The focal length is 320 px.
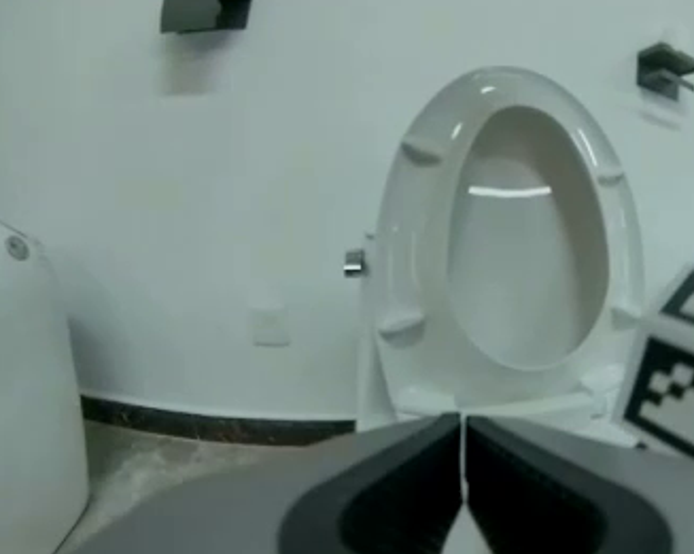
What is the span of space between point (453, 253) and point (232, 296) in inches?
21.82

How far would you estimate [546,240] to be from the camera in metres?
0.357

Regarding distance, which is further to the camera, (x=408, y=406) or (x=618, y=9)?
(x=618, y=9)

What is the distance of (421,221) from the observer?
32.3cm

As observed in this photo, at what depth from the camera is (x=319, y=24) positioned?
0.605 m

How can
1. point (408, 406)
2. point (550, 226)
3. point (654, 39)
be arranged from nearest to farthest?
point (408, 406) → point (550, 226) → point (654, 39)

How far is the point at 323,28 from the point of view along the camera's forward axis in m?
0.606

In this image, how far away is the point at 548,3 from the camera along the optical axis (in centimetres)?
51.8

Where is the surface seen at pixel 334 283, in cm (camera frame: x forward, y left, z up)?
(72.7, 2.9, -1.4)

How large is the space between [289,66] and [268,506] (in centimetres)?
75.9

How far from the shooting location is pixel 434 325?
321mm

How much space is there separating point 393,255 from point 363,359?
0.141 meters

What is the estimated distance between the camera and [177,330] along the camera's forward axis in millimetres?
796

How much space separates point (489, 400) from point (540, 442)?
11.29 inches

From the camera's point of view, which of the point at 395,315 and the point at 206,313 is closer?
the point at 395,315

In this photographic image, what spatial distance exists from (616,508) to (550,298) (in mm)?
378

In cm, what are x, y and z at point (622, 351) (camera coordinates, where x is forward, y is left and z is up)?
(30.3, -34.7, -10.3)

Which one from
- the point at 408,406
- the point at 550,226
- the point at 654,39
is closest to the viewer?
the point at 408,406

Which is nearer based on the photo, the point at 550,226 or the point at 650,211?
the point at 550,226

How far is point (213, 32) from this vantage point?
63.2 centimetres

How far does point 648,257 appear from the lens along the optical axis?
633 millimetres

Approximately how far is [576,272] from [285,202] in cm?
57.6

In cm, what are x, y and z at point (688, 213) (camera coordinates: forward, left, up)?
(58.3, -99.3, 20.2)
